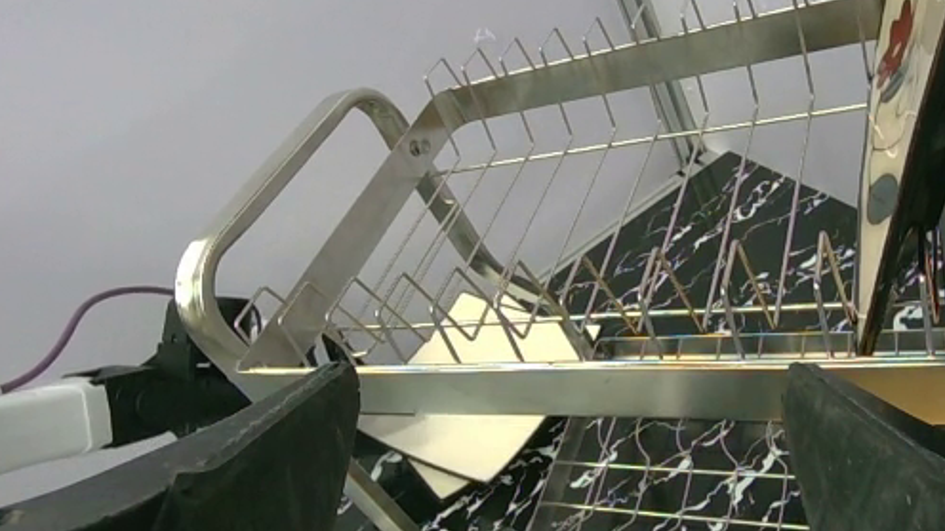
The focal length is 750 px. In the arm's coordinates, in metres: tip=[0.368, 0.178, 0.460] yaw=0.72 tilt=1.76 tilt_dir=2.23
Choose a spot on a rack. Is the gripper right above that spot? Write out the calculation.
Rack: pixel (721, 385)
Going straight down, the gripper lands: below the image
Offset right in the image ≈ 0.020 m
Offset up in the image ≈ 0.069 m
Image right, in the arm's axes = (cos(yaw), sin(yaw)) = (cos(0.72), sin(0.72)) = (0.752, 0.659)
Image up, in the arm's axes = (-sin(yaw), cos(yaw)) = (-0.659, 0.752)
Move = offset right * image right + offset up * image up = 0.020 * (0.752, 0.659) + 0.069 * (-0.659, 0.752) = (-0.030, 0.065) m
New position = tip + move = (0.368, 0.178) + (-0.030, 0.065) = (0.338, 0.243) m
Distance to move = sqrt((-0.030)^2 + 0.065^2) = 0.072 m
Lined up (within 0.02 m)? 0.072 >= 0.02, so no
